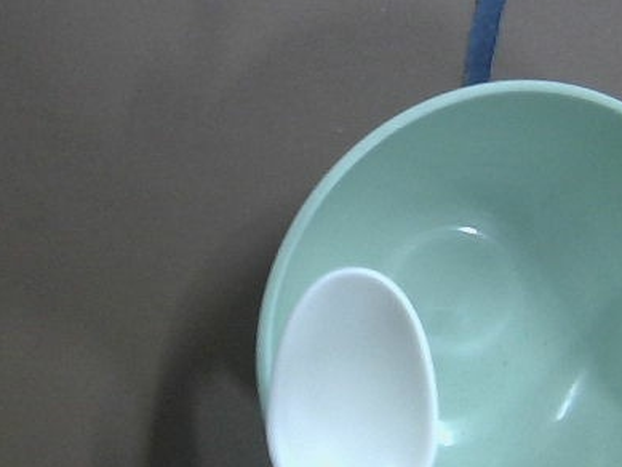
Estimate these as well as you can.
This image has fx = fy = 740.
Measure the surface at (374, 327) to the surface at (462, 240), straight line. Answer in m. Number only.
0.091
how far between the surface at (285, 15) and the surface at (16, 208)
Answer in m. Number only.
0.102
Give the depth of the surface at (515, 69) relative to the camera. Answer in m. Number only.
0.247
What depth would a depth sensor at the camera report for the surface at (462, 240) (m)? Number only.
0.243
